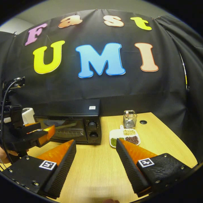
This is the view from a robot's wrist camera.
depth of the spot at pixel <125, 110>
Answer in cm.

The spot at pixel <125, 110> has a depth from the camera of 70.6 cm.

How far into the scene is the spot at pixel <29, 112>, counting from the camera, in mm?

The distance between the lens and the spot at pixel <29, 112> is 483 mm.

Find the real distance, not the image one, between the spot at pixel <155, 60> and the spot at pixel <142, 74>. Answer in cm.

The distance from the spot at pixel <155, 60> to the spot at pixel <142, 74> is 21.0 cm.

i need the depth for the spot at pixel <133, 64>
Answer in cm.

The spot at pixel <133, 64> sits 59.8 cm from the camera.

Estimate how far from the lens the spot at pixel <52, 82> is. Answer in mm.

From the lens, the spot at pixel <52, 82> is about 617 mm away.

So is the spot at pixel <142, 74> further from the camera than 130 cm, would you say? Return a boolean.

False

